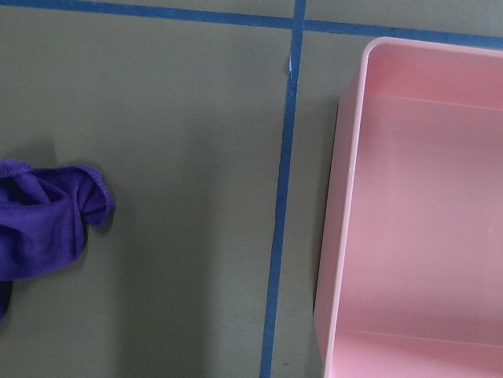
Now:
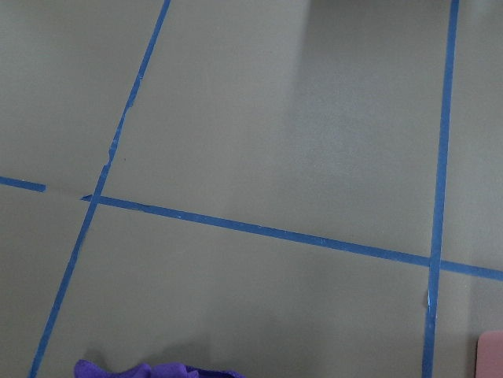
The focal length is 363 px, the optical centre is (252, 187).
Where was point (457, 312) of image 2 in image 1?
[320, 75]
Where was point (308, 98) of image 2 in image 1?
out of view
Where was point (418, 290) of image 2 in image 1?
[279, 57]
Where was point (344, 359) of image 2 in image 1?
[202, 138]
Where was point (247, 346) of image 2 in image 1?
[96, 139]
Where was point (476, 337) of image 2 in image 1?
[337, 98]
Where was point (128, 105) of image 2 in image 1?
out of view
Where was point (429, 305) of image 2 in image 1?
[291, 71]
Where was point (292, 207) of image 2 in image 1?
out of view
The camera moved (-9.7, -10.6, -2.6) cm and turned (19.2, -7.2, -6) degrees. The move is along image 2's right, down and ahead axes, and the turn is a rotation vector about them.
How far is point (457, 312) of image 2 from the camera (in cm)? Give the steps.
Same point in image 1: (320, 75)
Lens distortion: small
Corrected for the turn = (320, 75) rotated by (-19.2, 7.2, 6) degrees = (370, 208)
Disparity in y = 208 - 312 = -104 px
Pixels from centre = 208 - 187 = 21 px
Depth = (focal length * move down - pixels from centre * move ahead) / disparity = (363 * (-10.6) - 21 * (-2.6)) / (-104) = (-3847.8 - (-54.6)) / (-104) = -3793.2 / (-104) = 36.5 cm
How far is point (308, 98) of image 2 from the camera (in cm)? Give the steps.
Same point in image 1: out of view, so can't triangulate
Estimated depth ~ 46.0 cm
